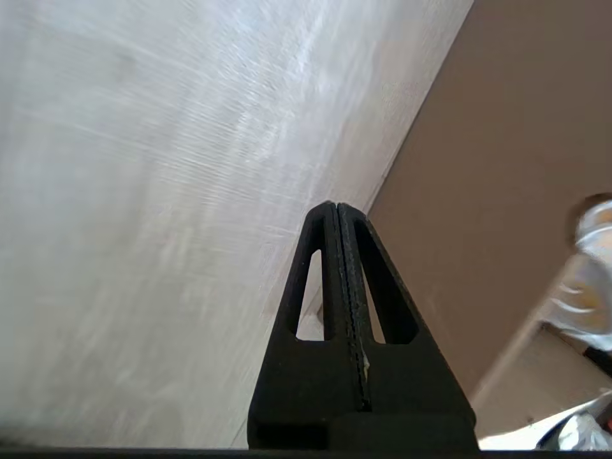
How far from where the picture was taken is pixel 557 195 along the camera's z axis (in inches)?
6.77

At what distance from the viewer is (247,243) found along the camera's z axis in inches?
9.24

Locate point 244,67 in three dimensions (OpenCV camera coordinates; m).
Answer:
(-0.028, -0.074, 0.188)

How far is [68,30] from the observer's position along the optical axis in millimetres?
150

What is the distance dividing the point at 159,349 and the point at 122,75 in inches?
6.16

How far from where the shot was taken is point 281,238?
0.244 m

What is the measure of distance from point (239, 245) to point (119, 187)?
0.236 feet

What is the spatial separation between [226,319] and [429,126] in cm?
16.7

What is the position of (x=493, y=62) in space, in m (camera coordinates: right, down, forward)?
(0.090, -0.081, 0.202)

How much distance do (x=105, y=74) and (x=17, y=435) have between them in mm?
204

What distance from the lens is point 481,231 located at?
0.198 m

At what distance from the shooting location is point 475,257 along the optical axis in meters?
0.199

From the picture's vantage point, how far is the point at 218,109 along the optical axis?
19.2 centimetres

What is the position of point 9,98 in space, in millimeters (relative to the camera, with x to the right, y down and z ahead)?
(-111, -49, 151)

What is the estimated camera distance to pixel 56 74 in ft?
0.507

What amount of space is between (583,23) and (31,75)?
0.217m

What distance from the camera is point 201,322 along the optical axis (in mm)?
249

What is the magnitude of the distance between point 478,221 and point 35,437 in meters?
0.271
